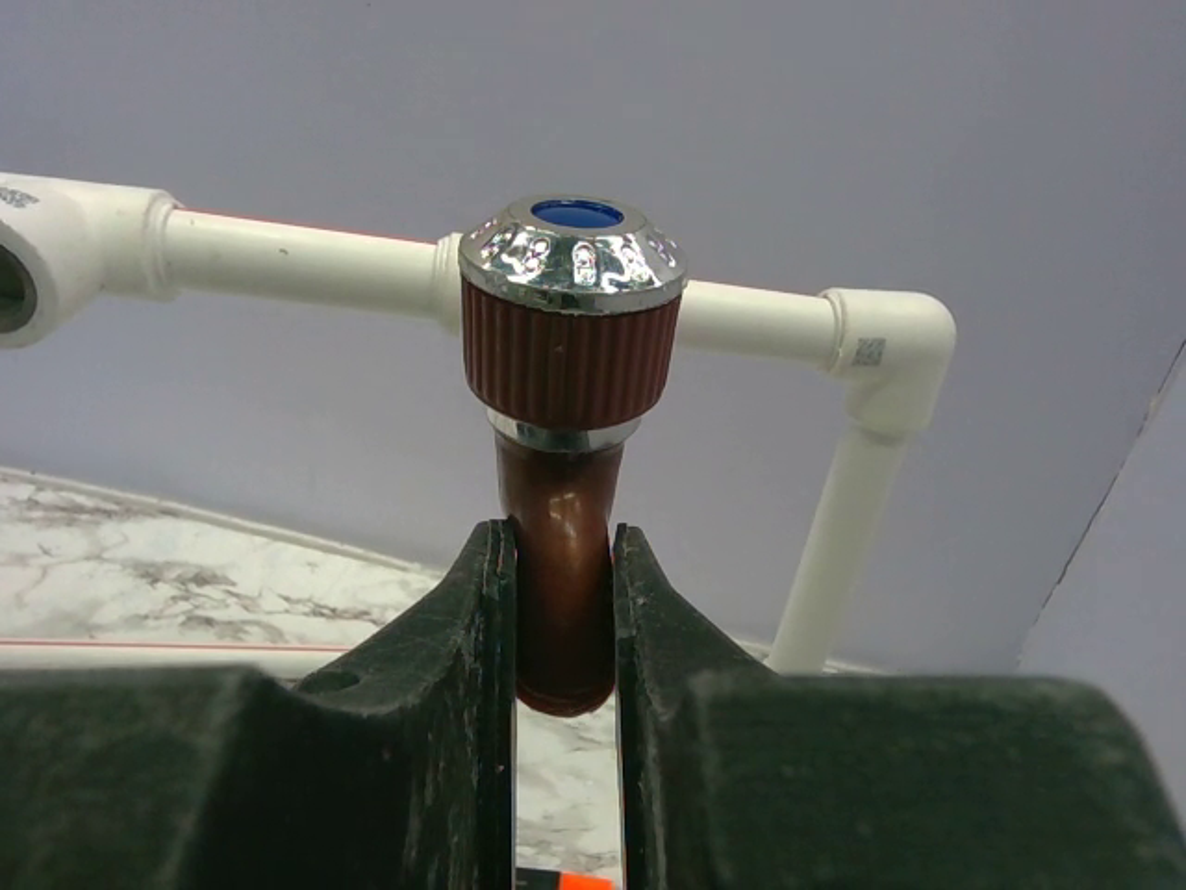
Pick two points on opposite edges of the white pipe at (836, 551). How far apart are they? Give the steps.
True size ≈ 2.5 cm
Edges: (807, 541), (864, 562)
Size in pixels = sqrt((864 - 807)^2 + (562 - 541)^2) = 61 px
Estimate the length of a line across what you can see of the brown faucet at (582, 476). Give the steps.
True size ≈ 8.8 cm
Edges: (569, 198), (593, 709)
Size in pixels = sqrt((593 - 569)^2 + (709 - 198)^2) = 512 px
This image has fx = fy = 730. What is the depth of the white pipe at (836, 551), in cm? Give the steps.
Depth = focal length * true size / size in pixels = 730 * 2.5 / 61 = 29.9 cm
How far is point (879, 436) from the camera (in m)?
0.276
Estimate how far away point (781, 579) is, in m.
0.659
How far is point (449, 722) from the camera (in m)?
0.079
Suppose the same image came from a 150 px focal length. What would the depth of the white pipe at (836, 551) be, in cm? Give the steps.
Depth = focal length * true size / size in pixels = 150 * 2.5 / 61 = 6.1 cm
